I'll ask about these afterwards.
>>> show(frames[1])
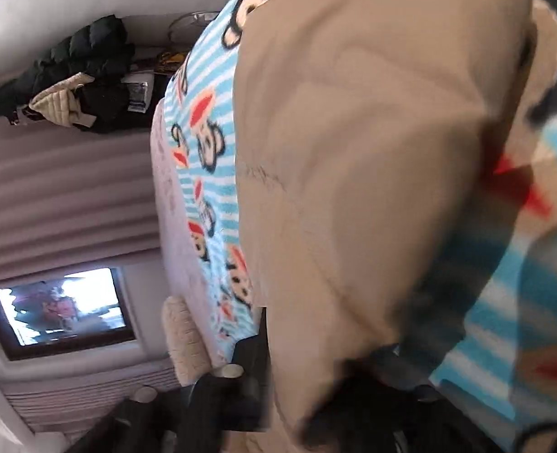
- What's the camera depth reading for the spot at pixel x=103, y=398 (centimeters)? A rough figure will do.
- That's 158cm.
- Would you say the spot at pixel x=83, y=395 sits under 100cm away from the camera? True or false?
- false
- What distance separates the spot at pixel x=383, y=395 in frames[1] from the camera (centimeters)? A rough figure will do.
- 7cm or so.
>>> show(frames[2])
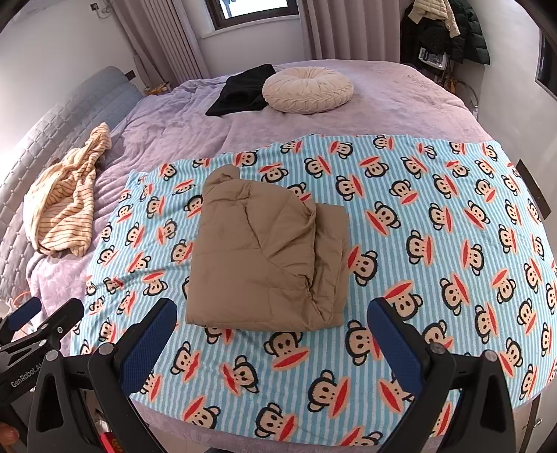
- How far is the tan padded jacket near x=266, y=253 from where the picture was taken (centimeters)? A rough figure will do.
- I'd estimate 37cm.
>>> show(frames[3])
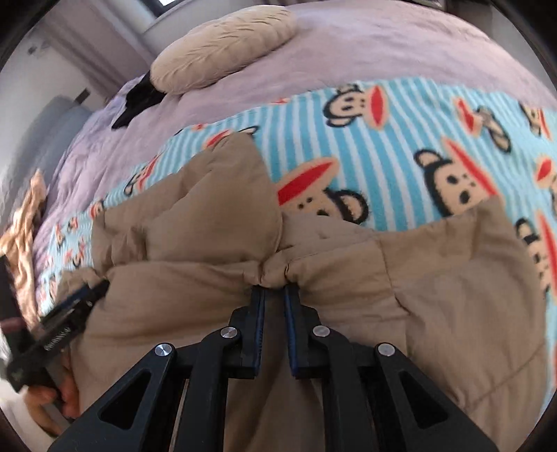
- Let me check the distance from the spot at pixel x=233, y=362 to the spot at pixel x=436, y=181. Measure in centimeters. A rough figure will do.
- I get 18cm.
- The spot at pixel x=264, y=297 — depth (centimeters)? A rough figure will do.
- It's 11cm away.
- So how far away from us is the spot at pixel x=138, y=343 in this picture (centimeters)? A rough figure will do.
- Depth: 12cm.
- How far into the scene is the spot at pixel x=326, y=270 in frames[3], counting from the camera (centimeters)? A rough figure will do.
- Somewhere near 11cm.
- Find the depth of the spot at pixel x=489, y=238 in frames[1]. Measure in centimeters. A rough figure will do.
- Roughly 7cm from the viewpoint.
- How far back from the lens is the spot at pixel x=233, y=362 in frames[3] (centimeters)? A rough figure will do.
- The spot at pixel x=233, y=362 in frames[3] sits about 7cm away.
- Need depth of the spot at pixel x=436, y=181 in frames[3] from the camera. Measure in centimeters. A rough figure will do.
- 12cm, roughly.
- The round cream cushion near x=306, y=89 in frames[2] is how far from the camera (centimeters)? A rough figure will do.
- 71cm.
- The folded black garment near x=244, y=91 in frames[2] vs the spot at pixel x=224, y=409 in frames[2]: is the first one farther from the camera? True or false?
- true
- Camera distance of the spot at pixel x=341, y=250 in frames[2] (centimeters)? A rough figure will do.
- The camera is 38cm from the spot at pixel x=341, y=250 in frames[2].
